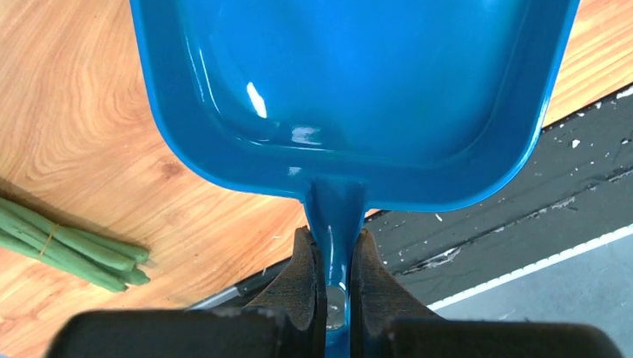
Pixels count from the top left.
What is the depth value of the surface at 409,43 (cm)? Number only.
11.4
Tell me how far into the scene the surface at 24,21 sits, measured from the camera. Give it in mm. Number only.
225
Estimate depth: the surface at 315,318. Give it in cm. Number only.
6.8
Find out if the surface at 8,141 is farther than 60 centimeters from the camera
Nope.
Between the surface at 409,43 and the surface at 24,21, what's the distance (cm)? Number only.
22.6
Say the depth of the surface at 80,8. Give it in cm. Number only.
21.8
